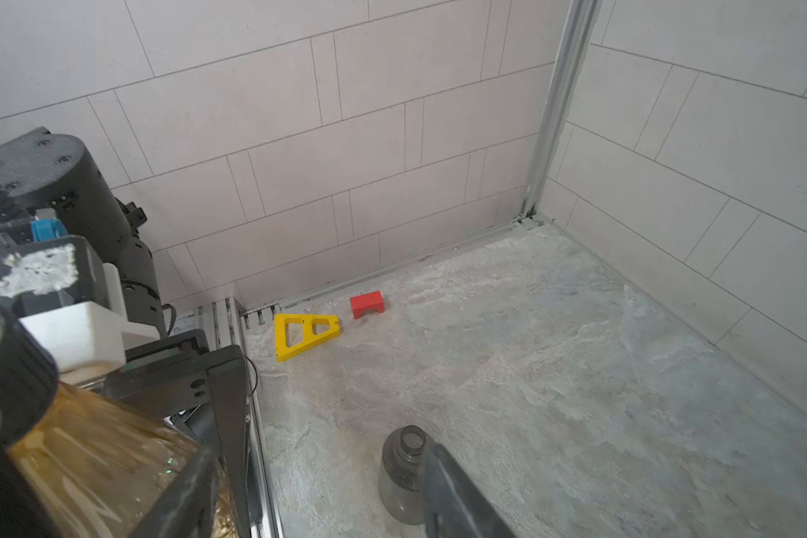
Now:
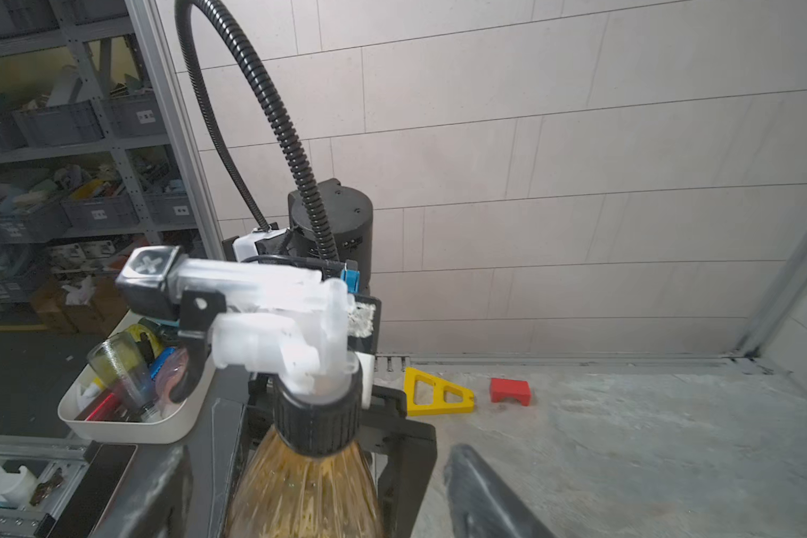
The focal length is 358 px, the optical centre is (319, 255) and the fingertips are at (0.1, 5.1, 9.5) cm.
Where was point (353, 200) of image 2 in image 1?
[59, 147]
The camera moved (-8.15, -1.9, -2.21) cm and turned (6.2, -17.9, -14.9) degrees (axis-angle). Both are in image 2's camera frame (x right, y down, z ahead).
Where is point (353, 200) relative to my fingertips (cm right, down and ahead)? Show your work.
Same point in image 1: (59, 147)
Lens distortion: small
Without the rotation = (59, 147) rotated by (-6.2, 17.9, 14.9) degrees = (230, 160)
Shift in x = 230 - 353 = -123 px
Pixels from centre = 230 - 319 = -89 px
Depth = (focal length · move right - pixels from centre · move ahead) / shift = (358 · (-8.15) - (-89) · (-2.21)) / (-123) = (-2917.7 - 196.69) / (-123) = -3114.39 / (-123) = 25.3 cm
Right of the camera ≈ 2.4 cm
Down from the camera ≈ -3.7 cm
Offset = (right, down, depth) - fingertips = (2.4, -3.7, 25.3) - (0.1, 5.1, 9.5) = (2.3, -8.8, 15.8) cm
Between the fingers? no
